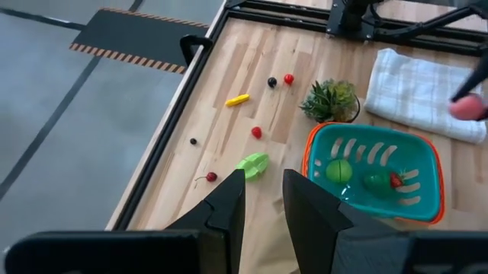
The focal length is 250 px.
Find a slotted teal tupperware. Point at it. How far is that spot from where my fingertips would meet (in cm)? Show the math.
Where the fingertips would meet: at (268, 182), depth ≈ 11.0 cm
Slotted teal tupperware: at (409, 153), depth ≈ 48.7 cm
Ahead = object depth - fingertip depth = 48.7 - 11.0 = 37.7 cm
Right of the fingertips ≈ 31.5 cm
Down from the fingertips ≈ 0.9 cm
Straight-line distance = √(ahead² + right² + down²) = √(37.7² + 31.5² + 0.9²) = 49.1 cm
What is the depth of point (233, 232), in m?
0.065
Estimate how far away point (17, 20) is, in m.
2.252
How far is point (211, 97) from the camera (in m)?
0.653
